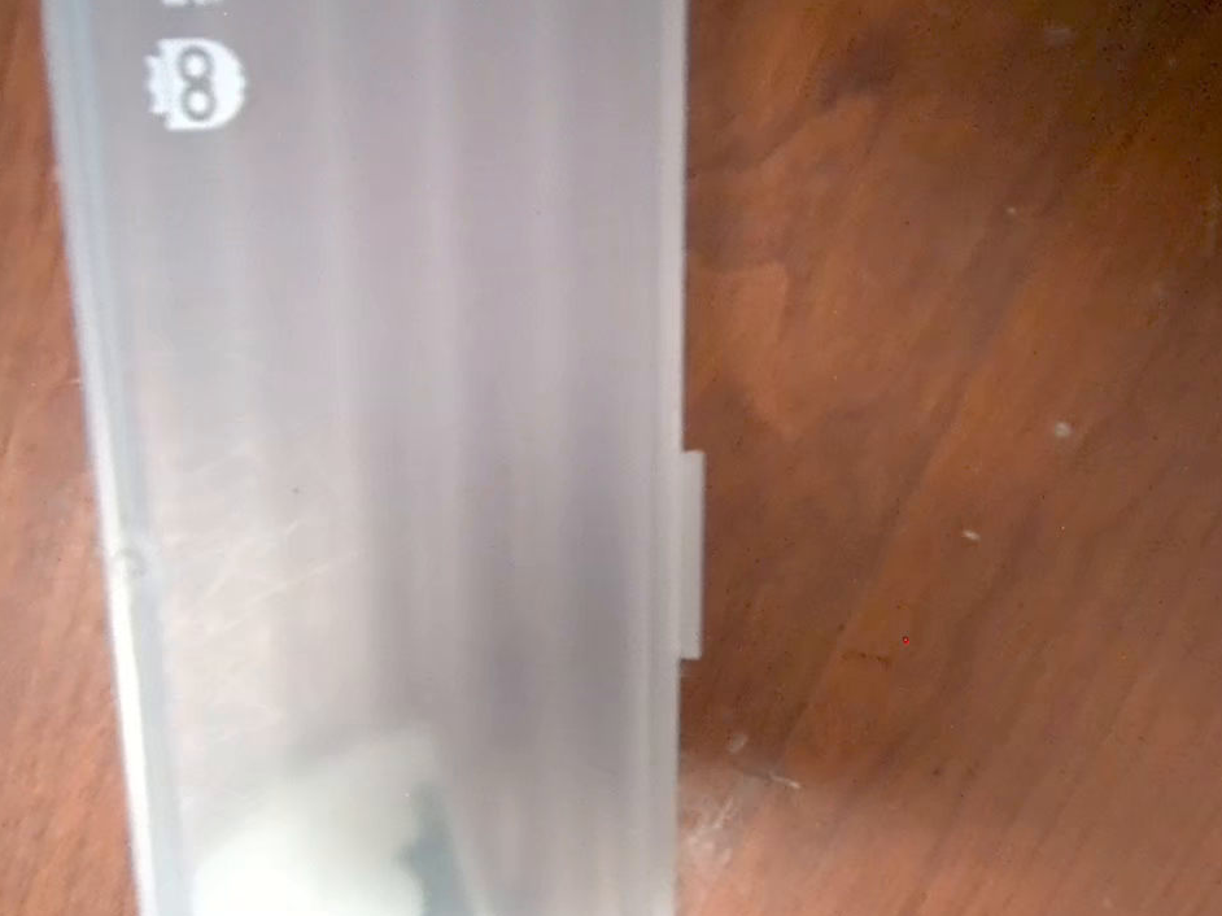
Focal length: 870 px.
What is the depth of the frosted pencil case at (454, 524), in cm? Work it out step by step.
Actual size ≈ 8.4 cm
Edges: (102, 529), (696, 521)
Size in pixels = √((696 − 102)² + (529 − 521)²) = 594 px
Depth = focal length × actual size / size in pixels = 870 × 8.4 / 594 = 12.3 cm
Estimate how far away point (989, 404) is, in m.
0.123
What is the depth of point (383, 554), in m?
0.124
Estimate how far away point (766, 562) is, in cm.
12.7
